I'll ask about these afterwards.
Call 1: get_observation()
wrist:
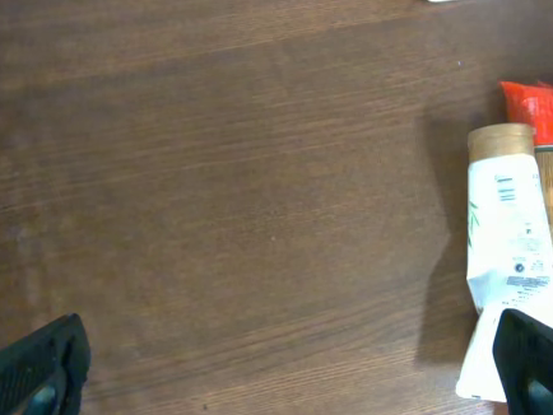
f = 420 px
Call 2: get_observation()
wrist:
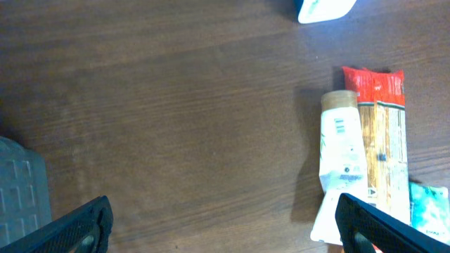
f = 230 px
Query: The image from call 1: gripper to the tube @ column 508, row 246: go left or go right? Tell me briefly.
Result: Horizontally, the tube @ column 508, row 246 is offset from the gripper to the right.
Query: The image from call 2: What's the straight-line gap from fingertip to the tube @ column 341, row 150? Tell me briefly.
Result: The tube @ column 341, row 150 is located 11 inches from the end effector's fingertips.
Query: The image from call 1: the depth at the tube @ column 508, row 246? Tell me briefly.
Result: The camera sees the tube @ column 508, row 246 at a depth of 12 inches.
